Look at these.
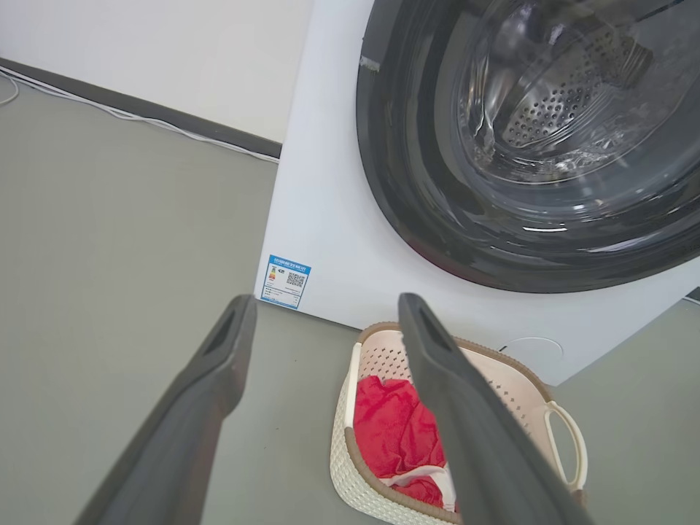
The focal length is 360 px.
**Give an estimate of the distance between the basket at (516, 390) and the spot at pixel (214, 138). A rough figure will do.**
around 113 cm

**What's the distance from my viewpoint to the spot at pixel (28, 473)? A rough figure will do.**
around 39 cm

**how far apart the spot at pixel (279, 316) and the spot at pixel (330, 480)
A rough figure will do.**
around 31 cm

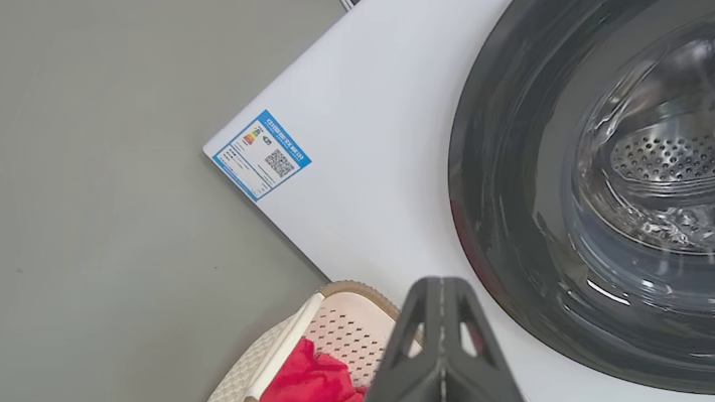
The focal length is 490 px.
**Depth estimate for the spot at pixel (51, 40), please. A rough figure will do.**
around 63 cm

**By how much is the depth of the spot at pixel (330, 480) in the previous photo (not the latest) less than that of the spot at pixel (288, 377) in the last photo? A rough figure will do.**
8 cm

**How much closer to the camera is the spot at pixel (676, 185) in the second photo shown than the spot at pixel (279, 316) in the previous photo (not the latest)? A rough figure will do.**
24 cm

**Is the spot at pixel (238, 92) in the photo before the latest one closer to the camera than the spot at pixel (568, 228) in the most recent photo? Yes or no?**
no

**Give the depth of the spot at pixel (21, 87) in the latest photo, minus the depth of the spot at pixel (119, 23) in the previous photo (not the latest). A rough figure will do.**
-44 cm

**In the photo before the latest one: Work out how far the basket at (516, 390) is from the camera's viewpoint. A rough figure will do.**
around 56 cm

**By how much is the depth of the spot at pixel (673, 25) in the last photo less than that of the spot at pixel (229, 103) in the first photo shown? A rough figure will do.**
78 cm

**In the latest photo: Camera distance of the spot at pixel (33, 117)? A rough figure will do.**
around 58 cm

